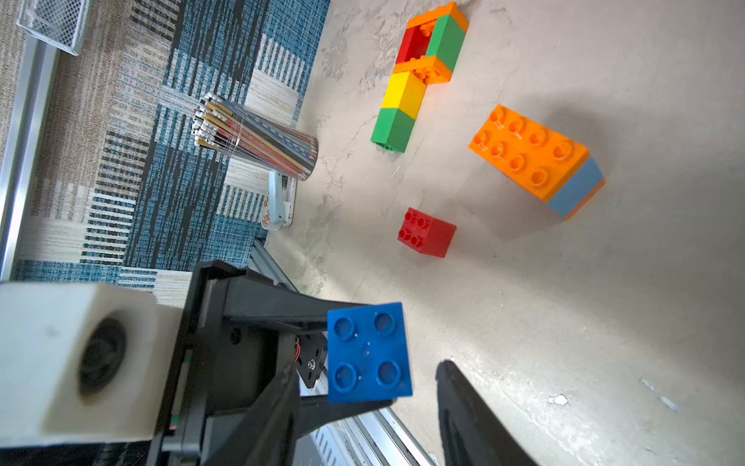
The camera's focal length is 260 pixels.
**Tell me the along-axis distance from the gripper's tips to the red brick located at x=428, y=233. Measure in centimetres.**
14.5 centimetres or so.

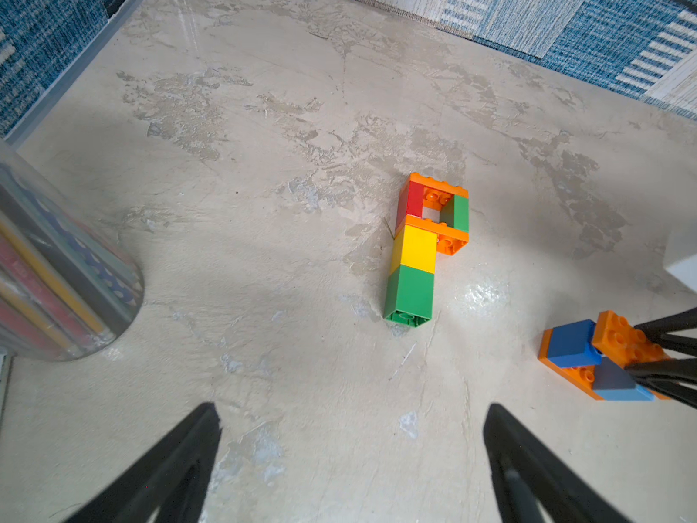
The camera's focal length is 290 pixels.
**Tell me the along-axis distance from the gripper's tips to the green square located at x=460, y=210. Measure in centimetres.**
21.4 centimetres or so.

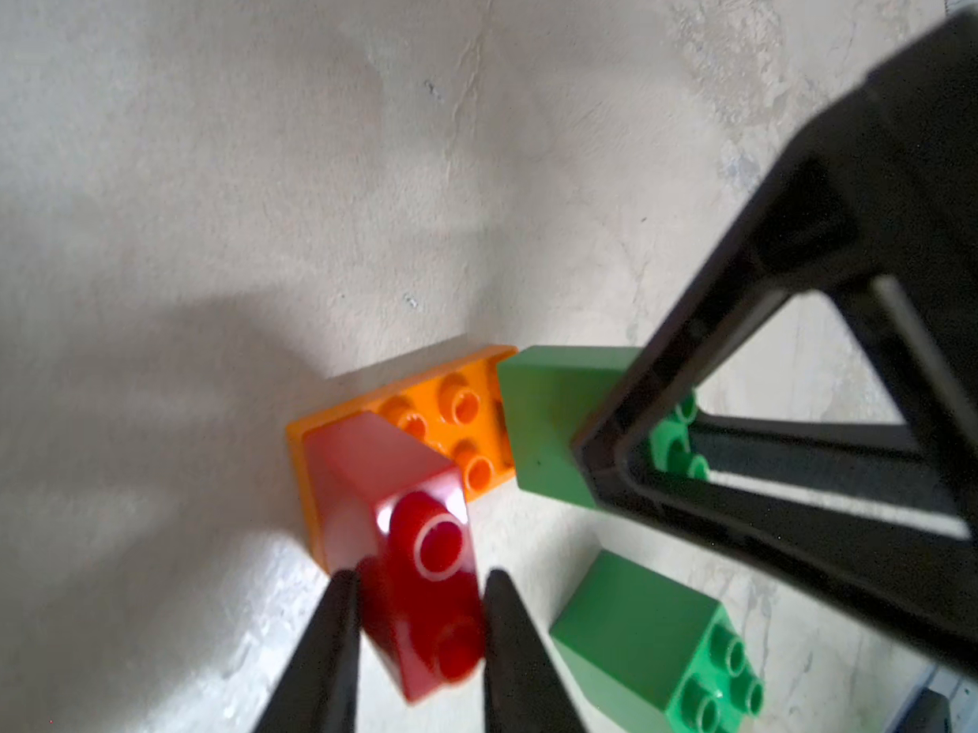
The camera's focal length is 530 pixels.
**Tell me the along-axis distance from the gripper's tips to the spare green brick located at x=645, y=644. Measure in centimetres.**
2.2 centimetres or so.

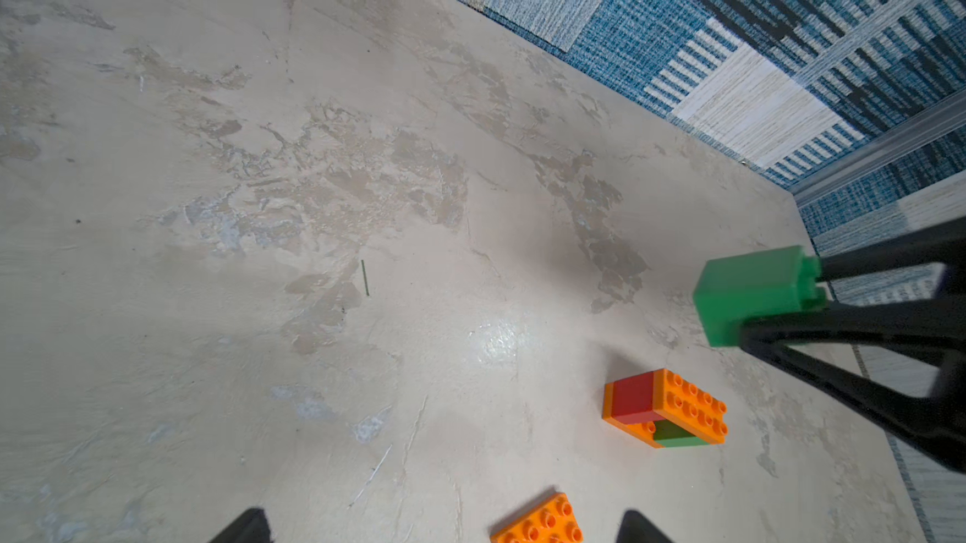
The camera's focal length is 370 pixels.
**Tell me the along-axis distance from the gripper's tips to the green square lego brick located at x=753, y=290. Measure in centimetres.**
9.9 centimetres or so.

